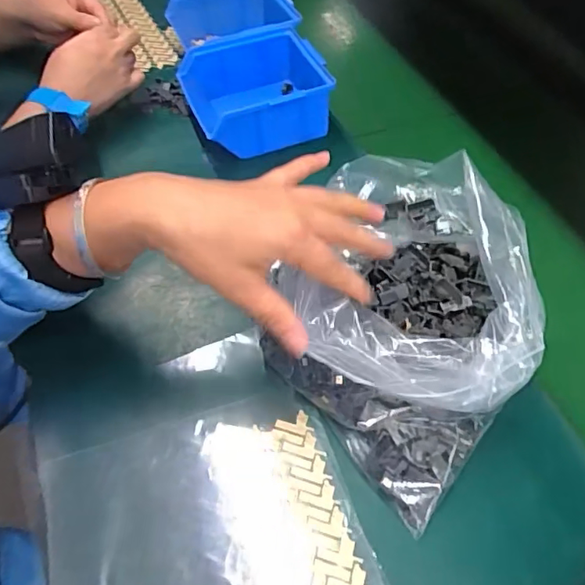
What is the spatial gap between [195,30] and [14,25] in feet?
0.654

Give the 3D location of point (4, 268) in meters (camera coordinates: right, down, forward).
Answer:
(-0.161, -0.014, 0.297)

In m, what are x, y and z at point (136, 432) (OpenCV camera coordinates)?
(-0.107, 0.096, 0.370)

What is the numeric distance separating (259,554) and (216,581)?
28 mm

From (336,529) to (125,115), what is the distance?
1.535 feet

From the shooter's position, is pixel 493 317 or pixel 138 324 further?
pixel 138 324

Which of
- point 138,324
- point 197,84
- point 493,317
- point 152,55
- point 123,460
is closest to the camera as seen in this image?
point 493,317

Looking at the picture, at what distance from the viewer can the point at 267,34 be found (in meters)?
0.545

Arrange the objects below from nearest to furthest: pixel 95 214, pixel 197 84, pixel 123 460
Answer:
1. pixel 95 214
2. pixel 123 460
3. pixel 197 84

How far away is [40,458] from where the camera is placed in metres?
0.357

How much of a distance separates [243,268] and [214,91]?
1.162ft

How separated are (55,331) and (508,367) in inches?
13.00

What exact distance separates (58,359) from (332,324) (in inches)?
8.45

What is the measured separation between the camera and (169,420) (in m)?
0.377

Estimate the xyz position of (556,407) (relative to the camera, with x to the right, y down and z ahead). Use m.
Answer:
(0.188, 0.082, 0.377)

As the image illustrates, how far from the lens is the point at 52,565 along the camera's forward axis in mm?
327

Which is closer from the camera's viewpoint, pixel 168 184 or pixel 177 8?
pixel 168 184

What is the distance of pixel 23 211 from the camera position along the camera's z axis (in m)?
0.296

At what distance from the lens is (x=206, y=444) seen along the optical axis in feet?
1.203

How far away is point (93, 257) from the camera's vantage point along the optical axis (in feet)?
0.984

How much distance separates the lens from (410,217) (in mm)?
400

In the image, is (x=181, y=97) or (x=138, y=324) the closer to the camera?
(x=138, y=324)

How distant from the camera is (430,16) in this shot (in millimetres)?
811
